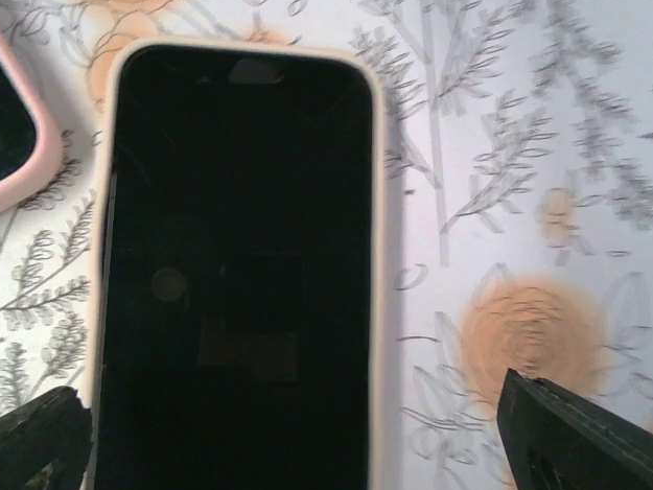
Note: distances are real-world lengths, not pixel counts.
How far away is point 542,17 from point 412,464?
14.8cm

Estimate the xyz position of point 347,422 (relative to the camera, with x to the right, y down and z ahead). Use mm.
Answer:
(6, 49, 124)

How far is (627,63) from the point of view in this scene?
0.517ft

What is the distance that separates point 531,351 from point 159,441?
0.111 metres

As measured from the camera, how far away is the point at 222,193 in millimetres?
121

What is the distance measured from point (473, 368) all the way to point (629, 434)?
2.61 inches

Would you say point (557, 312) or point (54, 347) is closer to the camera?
point (54, 347)

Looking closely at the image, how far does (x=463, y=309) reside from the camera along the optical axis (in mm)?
137

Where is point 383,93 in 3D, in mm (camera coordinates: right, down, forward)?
(17, -44, 133)

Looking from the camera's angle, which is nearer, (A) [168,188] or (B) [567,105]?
(A) [168,188]

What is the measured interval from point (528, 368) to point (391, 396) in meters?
0.043

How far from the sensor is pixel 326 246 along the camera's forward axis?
127 mm

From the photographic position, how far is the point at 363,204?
0.426 feet

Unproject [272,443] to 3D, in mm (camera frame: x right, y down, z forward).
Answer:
(-15, 54, 120)

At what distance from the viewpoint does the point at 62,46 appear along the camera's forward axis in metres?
0.124

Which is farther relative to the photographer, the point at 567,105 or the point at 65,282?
the point at 567,105

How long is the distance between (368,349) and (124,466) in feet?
0.237

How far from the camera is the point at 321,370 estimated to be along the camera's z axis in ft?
0.408

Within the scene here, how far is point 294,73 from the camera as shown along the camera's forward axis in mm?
124

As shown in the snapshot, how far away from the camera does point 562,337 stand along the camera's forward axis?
142 millimetres

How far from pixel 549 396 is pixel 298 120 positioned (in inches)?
3.52
